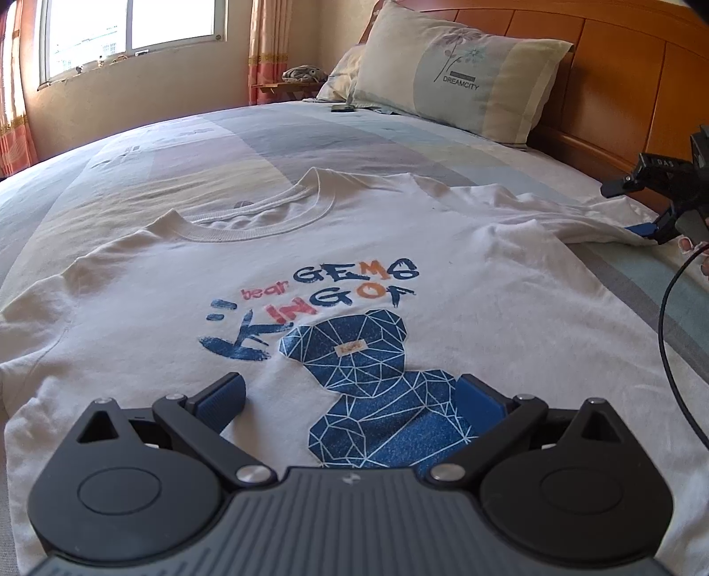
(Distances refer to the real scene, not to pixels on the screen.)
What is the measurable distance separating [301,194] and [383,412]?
0.250 m

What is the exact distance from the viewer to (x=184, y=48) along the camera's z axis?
150.5 centimetres

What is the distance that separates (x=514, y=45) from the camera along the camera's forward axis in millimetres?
553

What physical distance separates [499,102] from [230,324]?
30.95 inches

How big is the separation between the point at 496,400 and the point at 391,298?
10.7 cm

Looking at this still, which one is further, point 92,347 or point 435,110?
point 435,110

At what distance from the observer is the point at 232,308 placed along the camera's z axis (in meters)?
0.189

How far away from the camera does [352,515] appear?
4.8 cm

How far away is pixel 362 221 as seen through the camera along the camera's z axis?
28.3cm

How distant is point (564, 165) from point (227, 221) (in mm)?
747

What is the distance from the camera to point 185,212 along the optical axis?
0.300m

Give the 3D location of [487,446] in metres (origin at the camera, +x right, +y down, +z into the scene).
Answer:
(0.032, 0.034, 0.066)

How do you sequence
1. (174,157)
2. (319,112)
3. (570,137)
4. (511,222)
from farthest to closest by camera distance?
(319,112) > (570,137) > (174,157) > (511,222)

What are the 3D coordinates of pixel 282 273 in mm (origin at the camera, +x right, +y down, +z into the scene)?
(-46, -18, 218)

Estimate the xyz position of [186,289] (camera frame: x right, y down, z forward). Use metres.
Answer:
(-0.110, -0.007, 0.201)

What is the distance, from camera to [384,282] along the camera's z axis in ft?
0.703

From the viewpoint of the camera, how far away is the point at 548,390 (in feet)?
0.487

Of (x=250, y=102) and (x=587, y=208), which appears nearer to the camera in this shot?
(x=587, y=208)

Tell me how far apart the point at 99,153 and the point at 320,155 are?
2.037 ft

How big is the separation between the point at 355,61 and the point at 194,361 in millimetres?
1474

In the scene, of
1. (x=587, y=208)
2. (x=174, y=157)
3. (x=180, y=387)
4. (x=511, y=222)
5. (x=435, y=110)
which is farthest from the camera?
(x=435, y=110)

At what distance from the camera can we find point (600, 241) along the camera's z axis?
0.300 meters

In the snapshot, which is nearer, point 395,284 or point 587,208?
point 395,284
